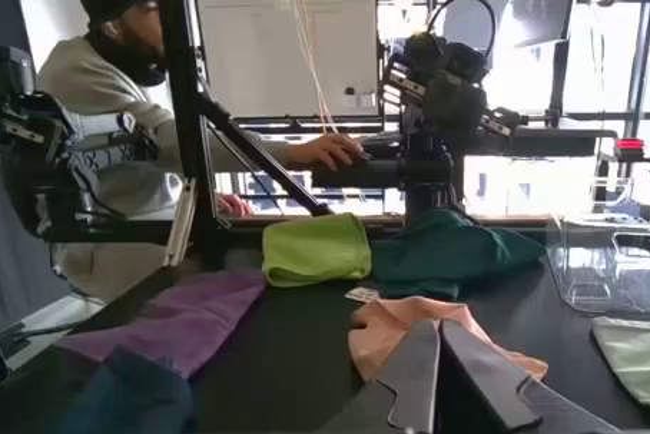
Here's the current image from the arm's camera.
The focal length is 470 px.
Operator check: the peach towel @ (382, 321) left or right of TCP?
left
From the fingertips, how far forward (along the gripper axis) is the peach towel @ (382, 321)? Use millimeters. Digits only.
293
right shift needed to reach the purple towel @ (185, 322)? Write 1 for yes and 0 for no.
0
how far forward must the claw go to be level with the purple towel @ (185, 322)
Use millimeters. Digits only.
299
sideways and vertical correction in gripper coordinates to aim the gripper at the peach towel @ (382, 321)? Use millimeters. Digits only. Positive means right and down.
(-24, 150)
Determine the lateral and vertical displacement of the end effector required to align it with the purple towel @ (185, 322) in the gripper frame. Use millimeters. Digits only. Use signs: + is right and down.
(-213, 156)
